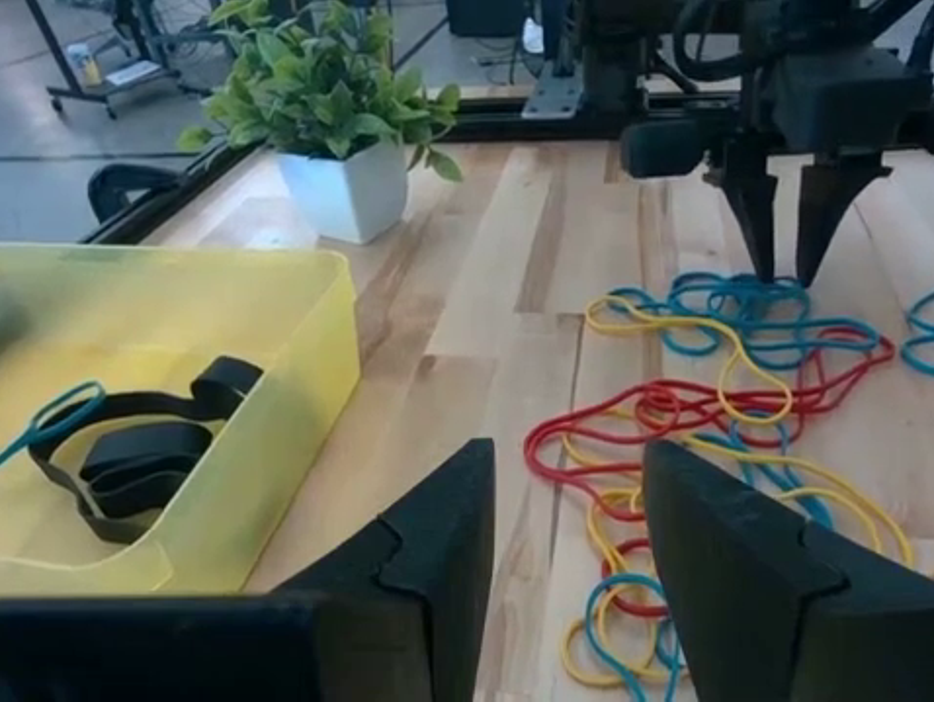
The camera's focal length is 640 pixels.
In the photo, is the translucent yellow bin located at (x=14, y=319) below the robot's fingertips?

no

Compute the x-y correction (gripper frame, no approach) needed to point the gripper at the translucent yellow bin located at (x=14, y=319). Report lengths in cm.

31.7 cm left, then 5.5 cm down

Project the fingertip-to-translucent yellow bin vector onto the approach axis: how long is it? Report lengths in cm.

about 27.0 cm

